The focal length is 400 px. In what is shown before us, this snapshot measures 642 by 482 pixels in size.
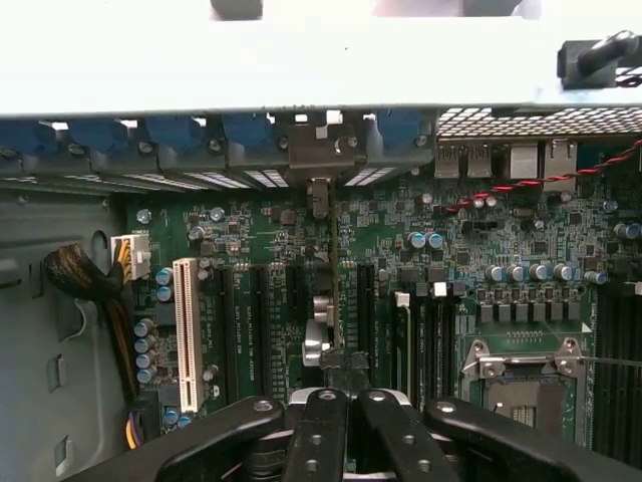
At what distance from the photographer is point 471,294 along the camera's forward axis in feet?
0.773

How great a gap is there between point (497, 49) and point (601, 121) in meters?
0.123

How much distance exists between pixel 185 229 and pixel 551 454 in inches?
7.98

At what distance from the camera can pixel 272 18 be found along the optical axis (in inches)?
9.21

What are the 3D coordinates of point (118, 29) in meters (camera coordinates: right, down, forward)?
(-0.038, -0.041, 0.075)

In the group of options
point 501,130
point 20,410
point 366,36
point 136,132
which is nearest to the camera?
point 366,36

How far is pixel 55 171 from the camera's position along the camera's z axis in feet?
0.394

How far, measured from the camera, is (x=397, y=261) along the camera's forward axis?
0.765ft

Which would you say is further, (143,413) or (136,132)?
(143,413)

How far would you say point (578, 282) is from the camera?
23.7cm

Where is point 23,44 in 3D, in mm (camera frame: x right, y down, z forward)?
(-57, -38, 75)

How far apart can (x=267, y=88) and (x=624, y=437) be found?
0.299 m

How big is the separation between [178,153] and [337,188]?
0.394 feet

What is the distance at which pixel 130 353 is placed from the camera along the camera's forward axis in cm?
22.8

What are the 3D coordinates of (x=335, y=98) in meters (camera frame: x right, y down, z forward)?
(0.003, -0.029, 0.078)

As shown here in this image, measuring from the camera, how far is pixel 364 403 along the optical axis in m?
0.106

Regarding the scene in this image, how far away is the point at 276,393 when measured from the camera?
0.239 meters

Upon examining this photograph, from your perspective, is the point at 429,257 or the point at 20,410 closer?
the point at 20,410

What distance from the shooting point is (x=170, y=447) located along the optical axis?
3.27 inches

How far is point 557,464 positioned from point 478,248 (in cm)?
16.8

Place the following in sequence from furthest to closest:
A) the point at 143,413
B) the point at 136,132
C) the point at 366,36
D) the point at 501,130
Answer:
the point at 143,413 > the point at 501,130 > the point at 136,132 > the point at 366,36

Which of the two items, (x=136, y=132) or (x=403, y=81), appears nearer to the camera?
(x=403, y=81)

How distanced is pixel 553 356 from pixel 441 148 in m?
0.143
